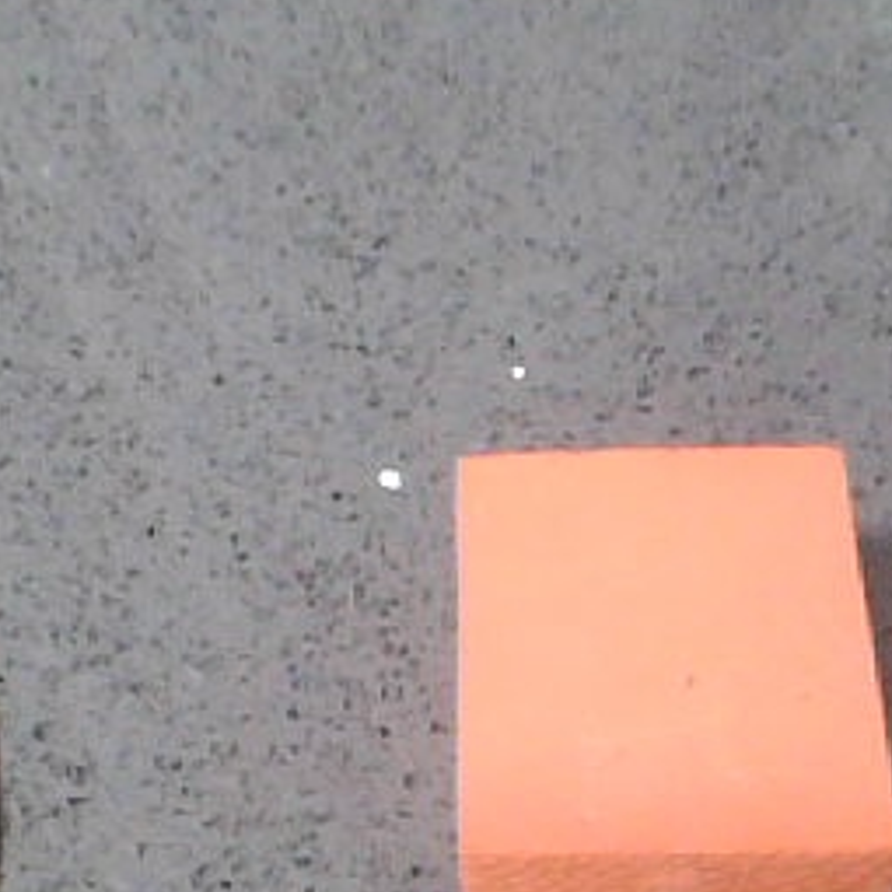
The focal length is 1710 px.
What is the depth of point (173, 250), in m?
0.390
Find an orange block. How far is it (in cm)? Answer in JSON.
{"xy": [676, 788], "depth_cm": 23.6}
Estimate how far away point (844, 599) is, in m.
0.253
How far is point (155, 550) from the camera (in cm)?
33.8
